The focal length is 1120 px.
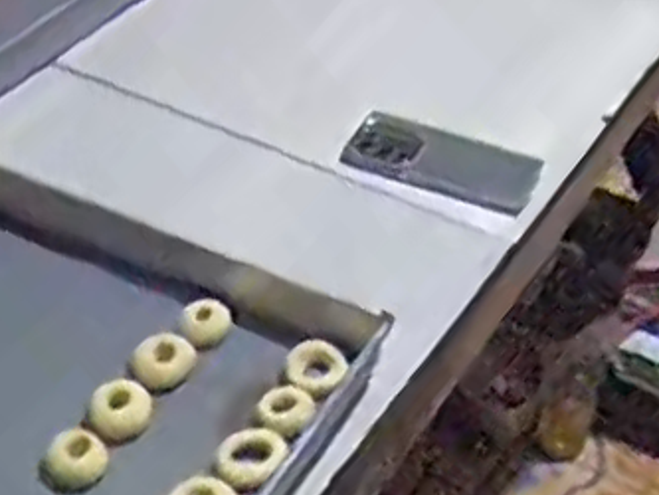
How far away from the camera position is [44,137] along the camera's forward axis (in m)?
1.082

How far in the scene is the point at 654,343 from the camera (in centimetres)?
211.3

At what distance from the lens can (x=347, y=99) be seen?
174.9cm

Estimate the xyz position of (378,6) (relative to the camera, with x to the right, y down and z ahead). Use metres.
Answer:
(0.069, -0.340, 1.610)

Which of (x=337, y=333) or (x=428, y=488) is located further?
(x=428, y=488)

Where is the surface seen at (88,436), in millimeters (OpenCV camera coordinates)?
(-156, 122, 712)

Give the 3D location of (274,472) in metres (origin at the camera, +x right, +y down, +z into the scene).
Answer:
(-0.035, 0.143, 0.708)

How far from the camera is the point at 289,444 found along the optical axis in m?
0.725

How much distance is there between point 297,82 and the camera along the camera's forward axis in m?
1.761

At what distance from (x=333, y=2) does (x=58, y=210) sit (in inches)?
35.57

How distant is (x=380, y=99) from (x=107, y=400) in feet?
3.532

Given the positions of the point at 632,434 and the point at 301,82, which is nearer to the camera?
the point at 301,82

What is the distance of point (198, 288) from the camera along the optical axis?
836 millimetres

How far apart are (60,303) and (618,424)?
142.0 cm

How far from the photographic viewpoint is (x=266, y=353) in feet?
2.679

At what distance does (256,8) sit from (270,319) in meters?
0.960

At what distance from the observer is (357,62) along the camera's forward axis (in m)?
1.704

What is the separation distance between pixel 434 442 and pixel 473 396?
0.407 ft

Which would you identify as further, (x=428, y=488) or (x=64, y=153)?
(x=428, y=488)

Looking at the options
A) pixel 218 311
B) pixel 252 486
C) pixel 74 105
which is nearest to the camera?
pixel 252 486

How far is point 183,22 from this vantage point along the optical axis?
175.7cm

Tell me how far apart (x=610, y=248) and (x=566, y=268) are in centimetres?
13.6

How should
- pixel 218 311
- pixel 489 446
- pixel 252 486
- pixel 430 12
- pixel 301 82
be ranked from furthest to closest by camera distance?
1. pixel 489 446
2. pixel 301 82
3. pixel 430 12
4. pixel 218 311
5. pixel 252 486
